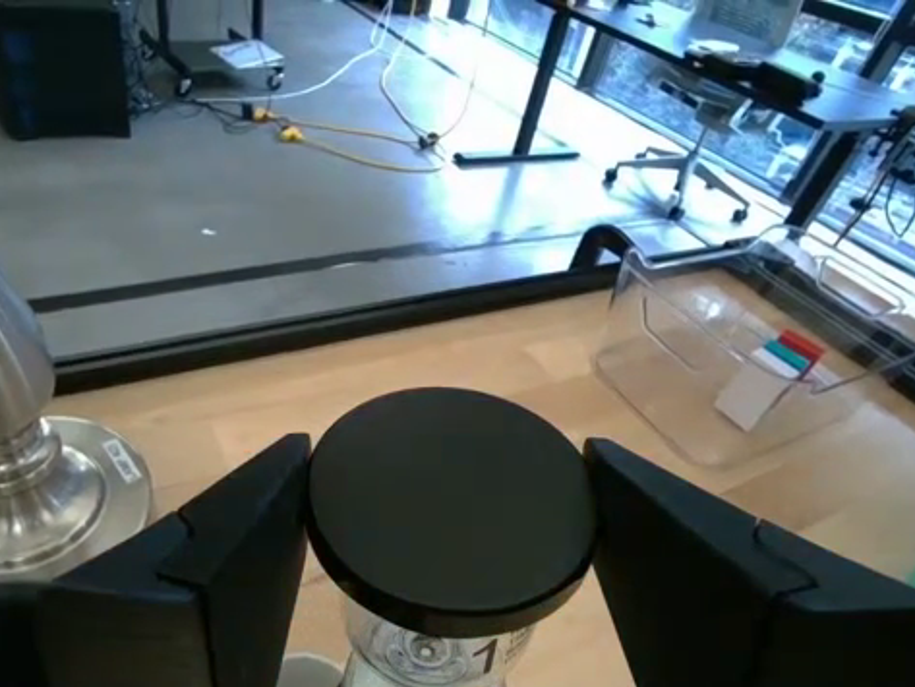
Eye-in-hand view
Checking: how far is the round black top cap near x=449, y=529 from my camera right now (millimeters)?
approx. 90 millimeters

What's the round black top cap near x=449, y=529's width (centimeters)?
approx. 4.2 centimeters

